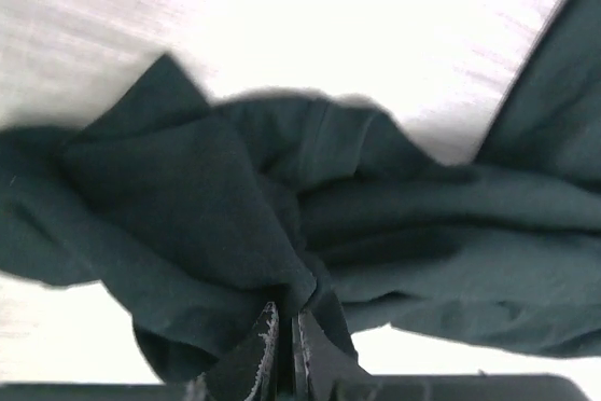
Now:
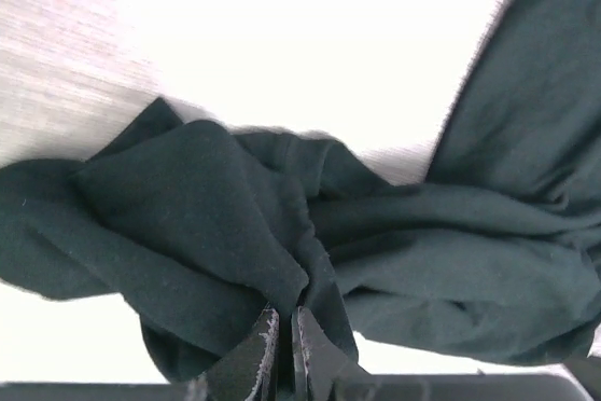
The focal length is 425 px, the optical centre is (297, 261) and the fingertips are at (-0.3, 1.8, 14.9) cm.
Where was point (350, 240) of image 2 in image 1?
[387, 227]
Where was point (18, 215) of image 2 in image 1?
[5, 194]
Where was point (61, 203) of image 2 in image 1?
[51, 185]
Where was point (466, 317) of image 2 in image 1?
[504, 311]
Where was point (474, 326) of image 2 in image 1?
[511, 319]
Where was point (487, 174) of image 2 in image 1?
[552, 154]
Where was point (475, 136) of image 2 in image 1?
[544, 107]
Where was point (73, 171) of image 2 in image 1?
[64, 149]
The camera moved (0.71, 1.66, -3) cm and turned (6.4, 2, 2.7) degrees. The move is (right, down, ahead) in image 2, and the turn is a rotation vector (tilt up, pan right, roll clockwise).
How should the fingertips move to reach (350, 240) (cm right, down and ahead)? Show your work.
Same point in image 1: (387, 227)
Lens distortion: small
Without the rotation = (387, 227) rotated by (-6.4, -2, -2.7) degrees = (371, 271)
Parallax in y = 271 − 240 = 31 px
Pixels from centre = 271 − 261 = 10 px
Depth = (focal length × move down − pixels from centre × move ahead) ÷ parallax = (425 × 1.66 − 10 × (-3)) ÷ 31 = (705.5 − (-30)) ÷ 31 = 735.5 ÷ 31 = 23.7 cm
Right of the camera = (x − centre x) × depth ÷ focal length = (350 − 297) × 23.7 ÷ 425 = 3.0 cm
Down from the camera = (y − centre y) × depth ÷ focal length = (240 − 261) × 23.7 ÷ 425 = -1.2 cm
Offset = (right, down, depth) − fingertips = (3.0, -1.2, 23.7) − (-0.3, 1.8, 14.9) = (3.3, -3.0, 8.8) cm
Is that point where the fingertips would close? no
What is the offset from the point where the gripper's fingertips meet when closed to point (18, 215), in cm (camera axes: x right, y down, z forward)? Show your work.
Same point in image 1: (5, 194)
Lens distortion: small
Without the rotation = (5, 194) rotated by (-6.4, -2, -2.7) degrees = (-16, 255)
Parallax in y = 255 − 215 = 40 px
Pixels from centre = 255 − 261 = -6 px
Depth = (focal length × move down − pixels from centre × move ahead) ÷ parallax = (425 × 1.66 − (-6) × (-3)) ÷ 40 = (705.5 − 18) ÷ 40 = 687.5 ÷ 40 = 17.2 cm
Right of the camera = (x − centre x) × depth ÷ focal length = (18 − 297) × 17.2 ÷ 425 = -11.3 cm
Down from the camera = (y − centre y) × depth ÷ focal length = (215 − 261) × 17.2 ÷ 425 = -1.9 cm
Offset = (right, down, depth) − fingertips = (-11.3, -1.9, 17.2) − (-0.3, 1.8, 14.9) = (-11.0, -3.7, 2.3) cm
Is that point where the fingertips would close? no
